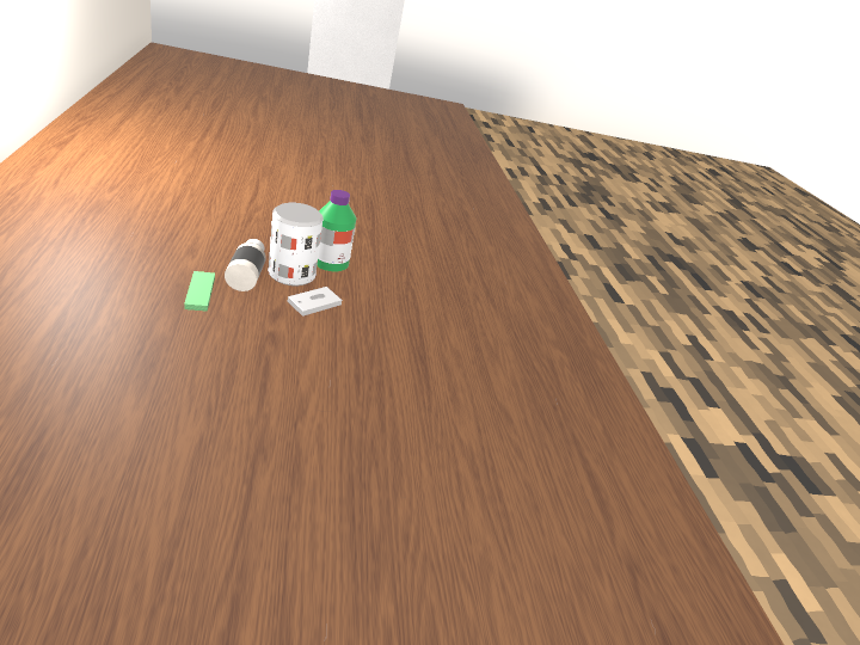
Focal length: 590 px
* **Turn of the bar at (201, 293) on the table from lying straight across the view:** 80 degrees
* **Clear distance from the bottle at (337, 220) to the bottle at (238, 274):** 8.0 cm
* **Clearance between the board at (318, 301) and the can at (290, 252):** 2.5 cm
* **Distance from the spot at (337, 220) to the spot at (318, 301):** 14.0 cm
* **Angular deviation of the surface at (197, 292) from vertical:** 90 degrees
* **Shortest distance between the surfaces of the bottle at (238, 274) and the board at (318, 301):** 5.0 cm
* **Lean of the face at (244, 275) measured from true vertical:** 0 degrees
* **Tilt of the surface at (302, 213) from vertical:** 90 degrees
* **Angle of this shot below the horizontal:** 34 degrees
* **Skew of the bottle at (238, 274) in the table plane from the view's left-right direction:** 88 degrees
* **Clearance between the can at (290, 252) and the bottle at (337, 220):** 1.5 cm
